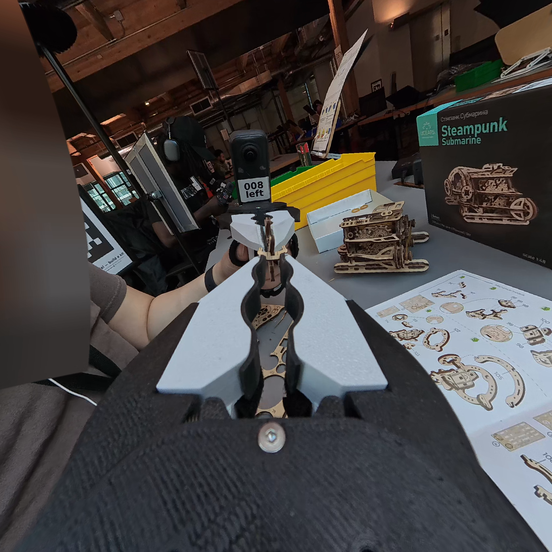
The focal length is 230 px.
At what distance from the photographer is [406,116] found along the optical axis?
213.2 centimetres

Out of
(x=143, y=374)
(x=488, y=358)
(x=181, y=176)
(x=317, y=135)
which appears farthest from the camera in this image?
(x=317, y=135)

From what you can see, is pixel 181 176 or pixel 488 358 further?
pixel 181 176

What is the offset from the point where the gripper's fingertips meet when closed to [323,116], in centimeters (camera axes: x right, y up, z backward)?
(24.7, 81.5, -105.1)

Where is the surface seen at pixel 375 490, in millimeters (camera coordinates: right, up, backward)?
(18, -40, -43)

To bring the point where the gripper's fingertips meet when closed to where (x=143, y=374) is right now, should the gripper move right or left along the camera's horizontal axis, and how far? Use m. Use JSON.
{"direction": "left", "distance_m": 0.037}

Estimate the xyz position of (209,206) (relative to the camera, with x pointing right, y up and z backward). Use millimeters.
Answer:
(-330, 345, -1154)

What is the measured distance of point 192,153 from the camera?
1126mm

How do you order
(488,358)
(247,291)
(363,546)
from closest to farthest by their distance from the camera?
(363,546), (247,291), (488,358)

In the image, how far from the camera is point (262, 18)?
3931 mm

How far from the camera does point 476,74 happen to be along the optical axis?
5.330ft

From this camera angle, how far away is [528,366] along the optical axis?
0.173m

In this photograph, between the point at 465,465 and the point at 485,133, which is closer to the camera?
the point at 465,465

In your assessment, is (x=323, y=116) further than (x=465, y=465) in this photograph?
Yes

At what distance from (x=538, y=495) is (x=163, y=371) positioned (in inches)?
8.18

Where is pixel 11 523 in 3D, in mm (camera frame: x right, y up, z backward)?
(-201, -189, -176)

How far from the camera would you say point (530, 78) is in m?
1.223

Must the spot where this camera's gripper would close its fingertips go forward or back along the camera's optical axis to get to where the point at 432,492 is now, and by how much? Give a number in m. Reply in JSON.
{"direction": "back", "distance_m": 0.111}

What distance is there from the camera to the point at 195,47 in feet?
13.271

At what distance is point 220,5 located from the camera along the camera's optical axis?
3.647 m

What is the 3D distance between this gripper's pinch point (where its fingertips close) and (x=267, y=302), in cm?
26.0

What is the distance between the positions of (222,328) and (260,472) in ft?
0.148

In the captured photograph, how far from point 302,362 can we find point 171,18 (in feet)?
18.670

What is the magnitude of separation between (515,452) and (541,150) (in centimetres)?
24.6

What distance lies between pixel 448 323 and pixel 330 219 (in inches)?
16.67

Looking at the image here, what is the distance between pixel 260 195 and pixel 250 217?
90mm

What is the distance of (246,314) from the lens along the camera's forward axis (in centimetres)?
9.5
